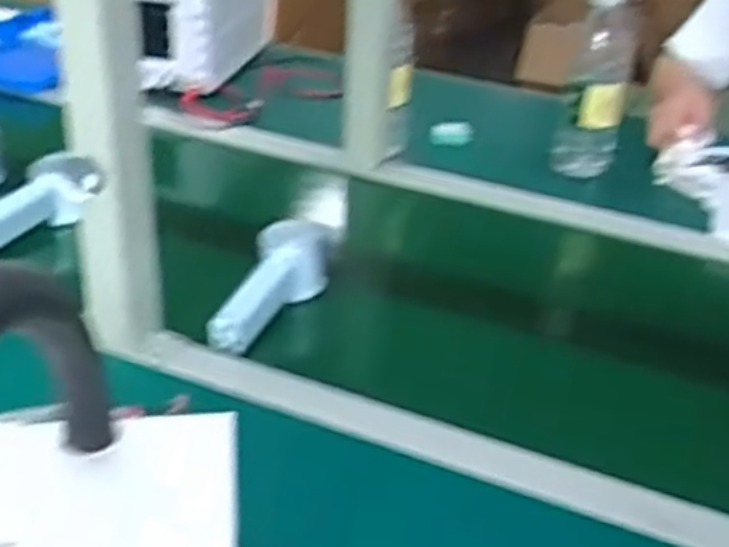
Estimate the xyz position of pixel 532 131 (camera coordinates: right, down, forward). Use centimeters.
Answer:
(23.4, -19.9, 130.7)

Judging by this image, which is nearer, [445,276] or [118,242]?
[118,242]

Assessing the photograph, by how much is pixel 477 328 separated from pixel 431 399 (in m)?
0.117

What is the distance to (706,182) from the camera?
44.99 inches

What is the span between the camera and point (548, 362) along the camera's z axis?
121.7 centimetres

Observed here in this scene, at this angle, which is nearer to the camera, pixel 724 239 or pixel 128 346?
pixel 128 346

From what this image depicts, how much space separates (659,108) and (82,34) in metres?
0.812

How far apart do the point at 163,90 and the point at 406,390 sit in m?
0.528

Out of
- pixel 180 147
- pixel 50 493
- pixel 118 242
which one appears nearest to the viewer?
pixel 50 493

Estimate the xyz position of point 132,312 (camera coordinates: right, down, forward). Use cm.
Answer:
(-18.8, 3.1, 77.2)

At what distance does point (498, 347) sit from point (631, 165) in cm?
29.5

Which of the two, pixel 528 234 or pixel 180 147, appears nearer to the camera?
pixel 528 234

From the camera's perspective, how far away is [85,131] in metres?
0.702

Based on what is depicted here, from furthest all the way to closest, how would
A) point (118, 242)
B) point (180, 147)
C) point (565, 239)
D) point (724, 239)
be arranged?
point (180, 147), point (565, 239), point (724, 239), point (118, 242)

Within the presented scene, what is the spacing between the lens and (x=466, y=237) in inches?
49.78

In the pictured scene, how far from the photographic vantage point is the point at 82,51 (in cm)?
66.9

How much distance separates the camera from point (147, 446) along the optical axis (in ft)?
1.738

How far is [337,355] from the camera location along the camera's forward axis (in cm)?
130.5

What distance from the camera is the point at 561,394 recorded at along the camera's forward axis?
3.931 ft

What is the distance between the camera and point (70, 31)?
26.15 inches

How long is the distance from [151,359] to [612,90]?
0.634m

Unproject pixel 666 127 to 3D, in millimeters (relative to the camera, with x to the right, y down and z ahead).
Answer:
(389, -188, 1200)

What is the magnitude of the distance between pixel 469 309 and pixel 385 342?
0.124 m
